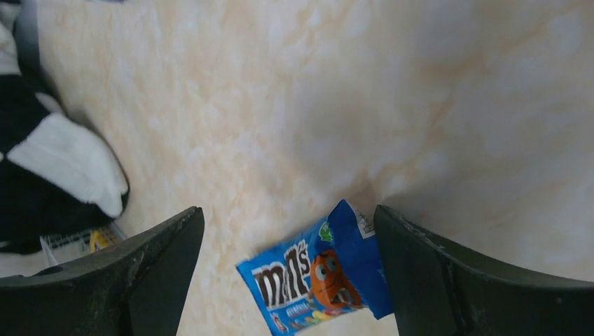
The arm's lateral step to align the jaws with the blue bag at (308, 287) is 1.0 centimetres to the right.
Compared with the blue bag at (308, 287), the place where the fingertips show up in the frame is higher.
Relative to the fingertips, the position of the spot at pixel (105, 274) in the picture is lower.
